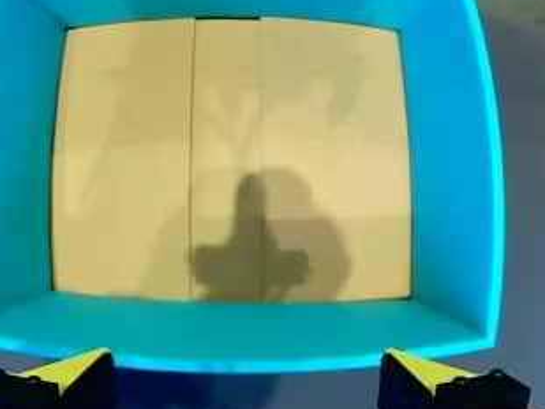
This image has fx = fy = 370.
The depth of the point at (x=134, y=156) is 331 millimetres.
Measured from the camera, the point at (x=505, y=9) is 1214 millimetres away.
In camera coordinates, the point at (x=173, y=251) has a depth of 332 millimetres.
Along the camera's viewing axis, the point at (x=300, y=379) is 340 millimetres out.
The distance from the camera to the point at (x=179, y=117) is 335 millimetres.
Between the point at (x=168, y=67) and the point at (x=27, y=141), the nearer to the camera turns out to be the point at (x=27, y=141).
